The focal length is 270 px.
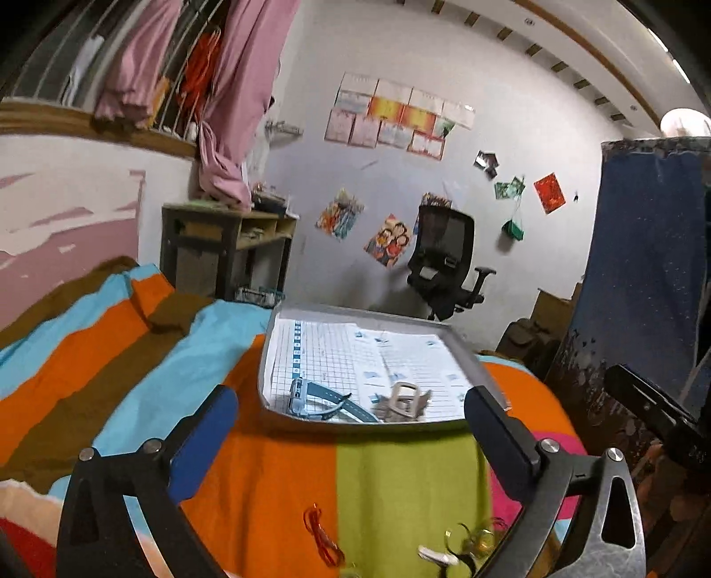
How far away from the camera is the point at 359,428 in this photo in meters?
0.28

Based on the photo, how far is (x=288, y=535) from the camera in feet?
0.63

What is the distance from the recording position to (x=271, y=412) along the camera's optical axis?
0.851 ft

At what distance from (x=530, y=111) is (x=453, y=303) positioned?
2.14 m

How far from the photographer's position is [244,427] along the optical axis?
28.6cm

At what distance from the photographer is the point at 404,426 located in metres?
0.29

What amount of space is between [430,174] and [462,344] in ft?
6.20

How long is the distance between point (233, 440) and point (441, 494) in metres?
0.25

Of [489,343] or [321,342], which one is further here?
[489,343]

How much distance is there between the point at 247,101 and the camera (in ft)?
3.46

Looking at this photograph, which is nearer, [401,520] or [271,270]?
[401,520]

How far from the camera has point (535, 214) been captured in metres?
1.97

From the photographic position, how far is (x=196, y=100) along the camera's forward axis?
0.82m

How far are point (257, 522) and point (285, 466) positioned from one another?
0.242 ft

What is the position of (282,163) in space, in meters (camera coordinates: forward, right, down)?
(1.918, -0.551, -1.172)

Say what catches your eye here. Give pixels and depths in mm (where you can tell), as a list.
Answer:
- rubbery strap [311, 400]: 299 mm
- striped blanket [133, 356]: 451 mm
- thin red thread bracelet [322, 536]

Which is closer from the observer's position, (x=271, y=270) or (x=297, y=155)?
(x=297, y=155)

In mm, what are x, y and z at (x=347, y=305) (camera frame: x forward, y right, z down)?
(2287, -34, -41)
